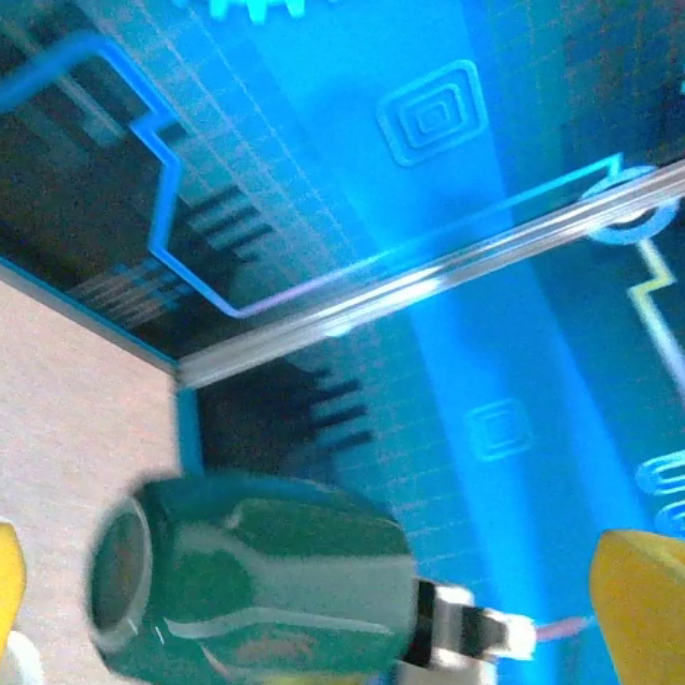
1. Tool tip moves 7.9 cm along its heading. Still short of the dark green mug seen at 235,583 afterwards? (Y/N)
N
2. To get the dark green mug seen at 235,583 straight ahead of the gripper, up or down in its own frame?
down
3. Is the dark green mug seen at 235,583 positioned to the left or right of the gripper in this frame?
left
